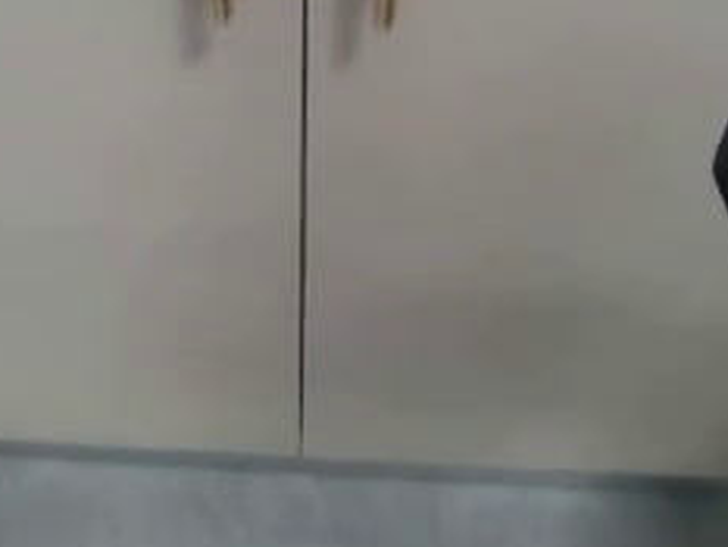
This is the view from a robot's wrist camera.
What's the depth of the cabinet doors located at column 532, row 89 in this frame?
55.1cm
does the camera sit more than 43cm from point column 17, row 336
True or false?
True
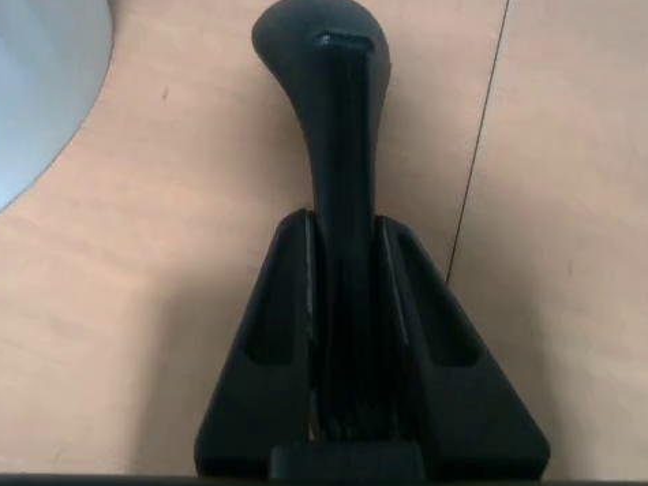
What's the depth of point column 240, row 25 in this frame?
17.6cm
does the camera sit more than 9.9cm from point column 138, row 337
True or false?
True
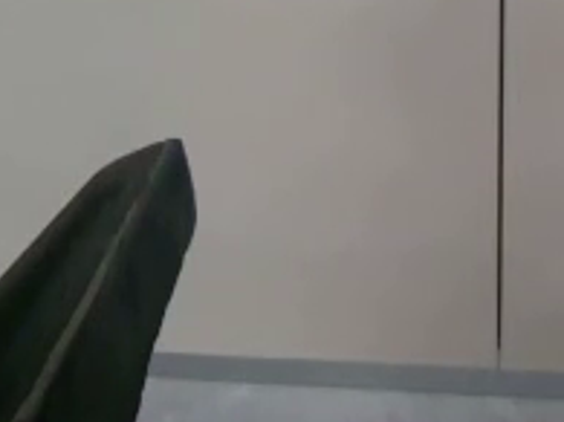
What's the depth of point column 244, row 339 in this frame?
73.7cm
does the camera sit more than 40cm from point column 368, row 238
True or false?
True
